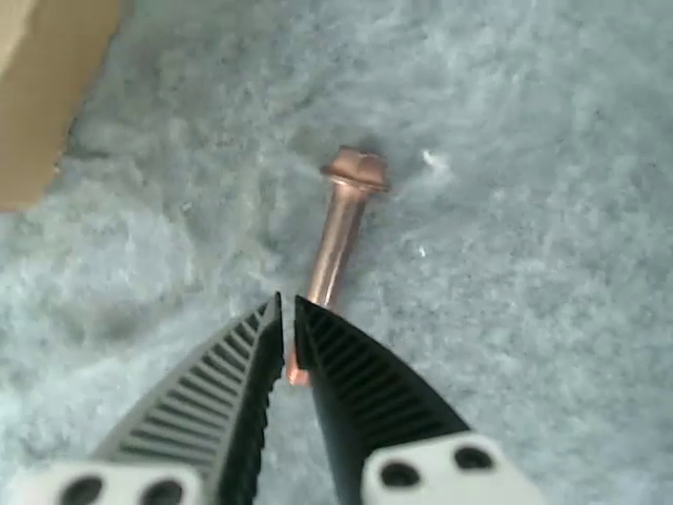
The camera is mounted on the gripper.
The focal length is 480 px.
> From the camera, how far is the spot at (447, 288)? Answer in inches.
Around 5.9 inches.
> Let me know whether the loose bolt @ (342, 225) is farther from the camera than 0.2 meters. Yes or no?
No.
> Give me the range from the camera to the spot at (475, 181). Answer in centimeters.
Looks like 14.2 centimeters.
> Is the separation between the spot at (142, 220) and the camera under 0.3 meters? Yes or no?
Yes.
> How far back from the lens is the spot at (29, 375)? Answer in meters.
It's roughly 0.161 meters from the lens.
